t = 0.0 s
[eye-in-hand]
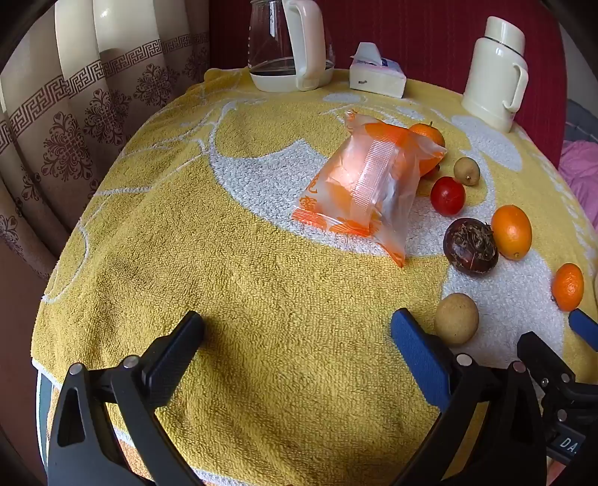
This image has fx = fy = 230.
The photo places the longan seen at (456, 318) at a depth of 8.9 cm.
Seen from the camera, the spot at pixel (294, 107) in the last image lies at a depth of 25.5 cm.
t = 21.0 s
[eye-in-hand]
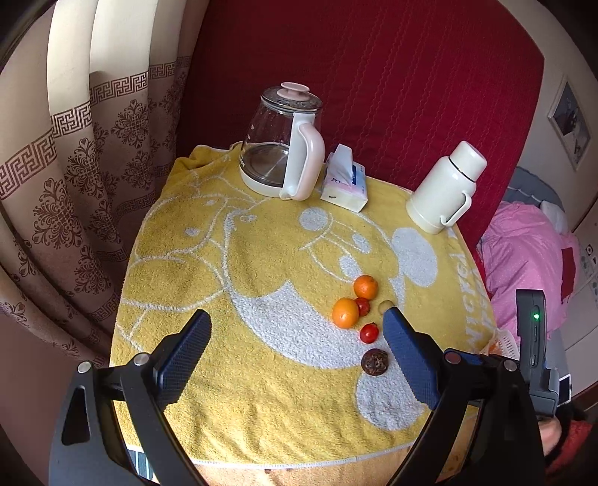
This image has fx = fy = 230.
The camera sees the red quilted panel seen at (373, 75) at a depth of 68.7 cm.
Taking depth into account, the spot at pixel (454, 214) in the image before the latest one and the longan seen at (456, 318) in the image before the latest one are 8.6 cm apart.
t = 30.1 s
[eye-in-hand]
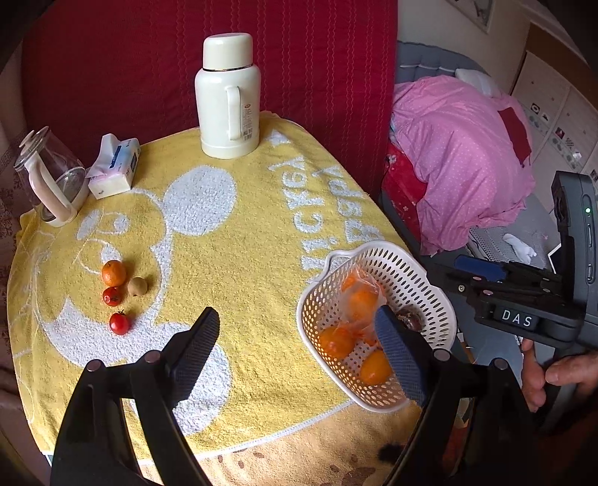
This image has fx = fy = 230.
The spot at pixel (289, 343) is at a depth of 26.0 cm.
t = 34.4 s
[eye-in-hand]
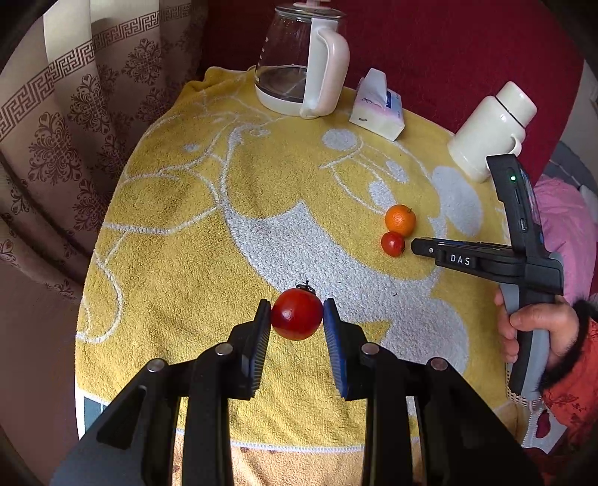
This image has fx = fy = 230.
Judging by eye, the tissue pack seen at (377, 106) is 31.6 cm from the camera.
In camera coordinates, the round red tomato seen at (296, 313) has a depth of 11.6 cm.
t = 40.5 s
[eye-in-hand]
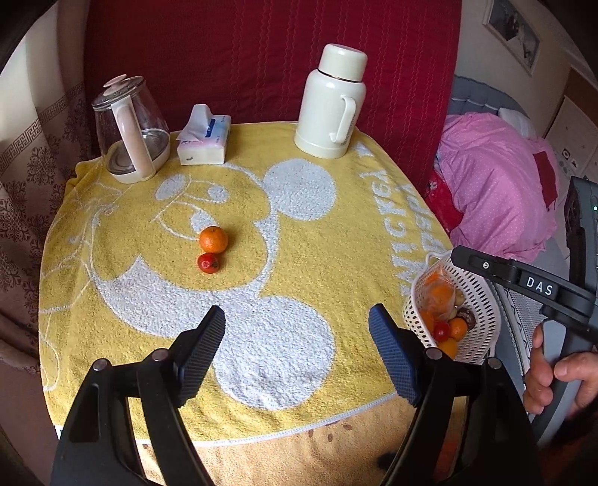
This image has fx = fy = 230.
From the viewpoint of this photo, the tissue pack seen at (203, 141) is 37.4 cm away.
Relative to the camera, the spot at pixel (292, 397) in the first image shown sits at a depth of 8.7 cm.
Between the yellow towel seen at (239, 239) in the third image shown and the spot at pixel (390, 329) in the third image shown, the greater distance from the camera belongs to the yellow towel seen at (239, 239) in the third image shown.
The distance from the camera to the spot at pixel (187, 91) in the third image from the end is 63.9 cm.
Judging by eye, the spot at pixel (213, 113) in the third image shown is 33.6 cm from the camera.
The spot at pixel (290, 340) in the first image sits 10.5 cm from the camera.
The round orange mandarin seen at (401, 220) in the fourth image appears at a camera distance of 25.0 cm.
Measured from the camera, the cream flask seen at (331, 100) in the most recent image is 36.0 cm away.
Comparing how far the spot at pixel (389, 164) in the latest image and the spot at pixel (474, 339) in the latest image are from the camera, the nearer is the spot at pixel (474, 339) in the latest image.
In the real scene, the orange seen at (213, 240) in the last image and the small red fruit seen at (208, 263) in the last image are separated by 3.1 cm, point to point.
